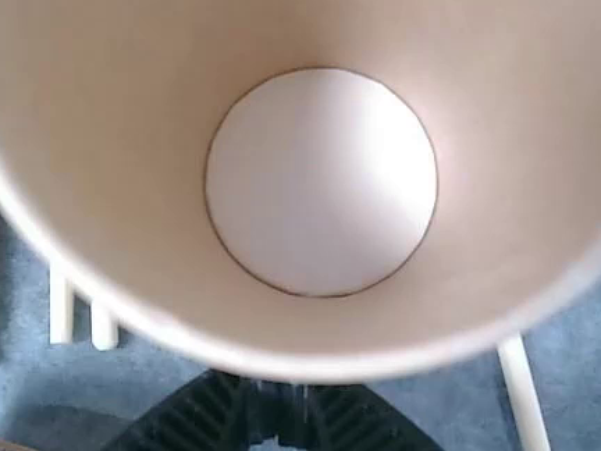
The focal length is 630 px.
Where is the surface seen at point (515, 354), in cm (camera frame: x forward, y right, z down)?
(13.3, 4.7, 2.8)

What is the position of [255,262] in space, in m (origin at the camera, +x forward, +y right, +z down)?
(0.136, -0.010, 0.008)

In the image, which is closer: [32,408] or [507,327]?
[507,327]

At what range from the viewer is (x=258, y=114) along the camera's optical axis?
0.141 meters

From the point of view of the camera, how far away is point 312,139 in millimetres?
140

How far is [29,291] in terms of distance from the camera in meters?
0.149

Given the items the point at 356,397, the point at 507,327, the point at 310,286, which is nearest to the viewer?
the point at 507,327

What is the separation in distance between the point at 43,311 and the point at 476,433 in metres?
0.103

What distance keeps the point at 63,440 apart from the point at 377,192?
0.291ft

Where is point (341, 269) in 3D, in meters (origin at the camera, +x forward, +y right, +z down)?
(0.136, 0.009, 0.010)

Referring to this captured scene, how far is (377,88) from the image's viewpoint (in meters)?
0.140

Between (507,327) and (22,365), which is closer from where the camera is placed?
(507,327)

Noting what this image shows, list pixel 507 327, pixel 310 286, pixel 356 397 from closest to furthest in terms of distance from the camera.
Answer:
pixel 507 327 < pixel 356 397 < pixel 310 286

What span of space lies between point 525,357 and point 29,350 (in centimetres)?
11.1

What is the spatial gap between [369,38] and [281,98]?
1.02 inches

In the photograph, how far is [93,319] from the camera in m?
0.141

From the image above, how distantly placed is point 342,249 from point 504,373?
0.148 feet

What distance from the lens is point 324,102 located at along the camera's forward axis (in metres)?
0.141

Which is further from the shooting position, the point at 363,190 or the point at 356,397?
the point at 363,190

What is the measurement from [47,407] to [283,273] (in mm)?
61

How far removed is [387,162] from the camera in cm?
13.8

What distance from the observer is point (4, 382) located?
0.472 feet

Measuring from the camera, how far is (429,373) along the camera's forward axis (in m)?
0.139
